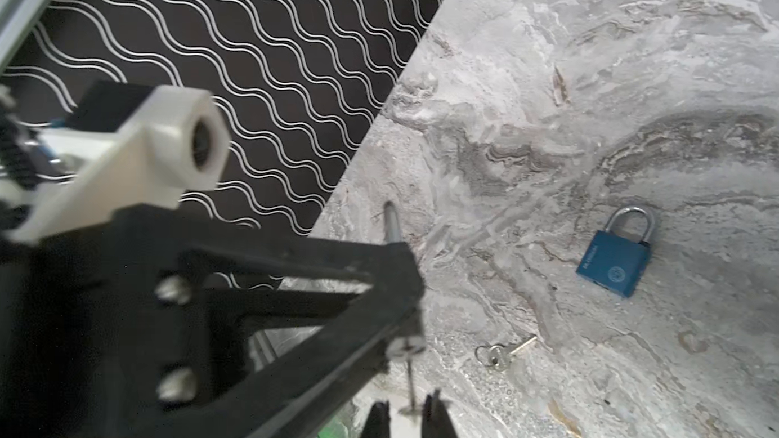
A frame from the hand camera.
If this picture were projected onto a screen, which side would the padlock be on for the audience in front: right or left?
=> right
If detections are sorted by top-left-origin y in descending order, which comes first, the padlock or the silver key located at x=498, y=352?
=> the silver key
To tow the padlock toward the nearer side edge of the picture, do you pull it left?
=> no
